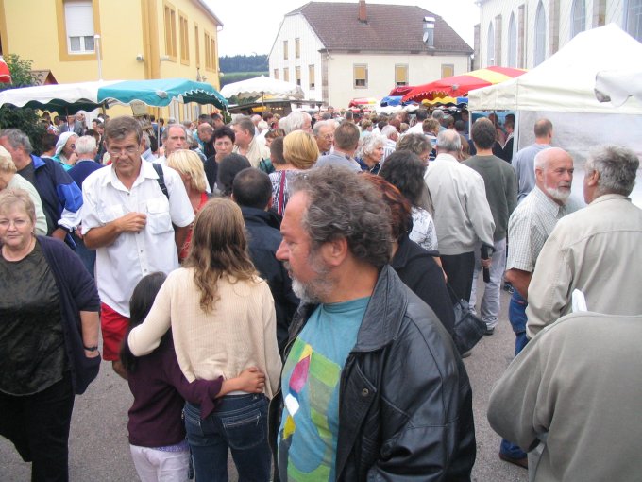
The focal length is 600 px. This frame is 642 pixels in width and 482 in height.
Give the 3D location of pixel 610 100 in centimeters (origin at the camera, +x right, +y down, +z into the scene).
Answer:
(212, -103, 437)

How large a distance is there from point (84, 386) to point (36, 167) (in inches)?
110

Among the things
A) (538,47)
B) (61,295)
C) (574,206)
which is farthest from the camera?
(538,47)

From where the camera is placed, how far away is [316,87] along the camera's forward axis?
53.8 metres

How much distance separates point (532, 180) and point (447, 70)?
5262 centimetres

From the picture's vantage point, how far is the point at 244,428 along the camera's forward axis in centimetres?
273

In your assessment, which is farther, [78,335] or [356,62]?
[356,62]

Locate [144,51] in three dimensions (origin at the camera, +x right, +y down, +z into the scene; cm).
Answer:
(-695, -747, 2356)

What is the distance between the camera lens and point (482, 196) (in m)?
5.31

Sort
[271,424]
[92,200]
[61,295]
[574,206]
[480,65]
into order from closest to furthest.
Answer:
[271,424]
[61,295]
[92,200]
[574,206]
[480,65]

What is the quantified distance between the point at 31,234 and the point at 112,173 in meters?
0.77

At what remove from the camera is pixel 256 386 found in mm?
2732

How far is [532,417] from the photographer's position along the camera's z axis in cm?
197

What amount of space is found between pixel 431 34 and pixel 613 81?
55911mm

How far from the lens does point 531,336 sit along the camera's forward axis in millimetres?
3363

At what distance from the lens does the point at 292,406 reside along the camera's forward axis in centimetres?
185

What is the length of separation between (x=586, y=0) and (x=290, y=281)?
69.6 ft

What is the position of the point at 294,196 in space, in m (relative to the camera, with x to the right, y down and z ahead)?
(-0.08, -0.14, 1.86)

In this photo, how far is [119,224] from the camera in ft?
11.9

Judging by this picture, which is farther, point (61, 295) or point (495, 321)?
point (495, 321)

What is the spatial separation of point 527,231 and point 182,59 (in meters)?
28.5

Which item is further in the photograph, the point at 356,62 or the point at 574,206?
the point at 356,62

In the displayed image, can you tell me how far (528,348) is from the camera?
1946 millimetres
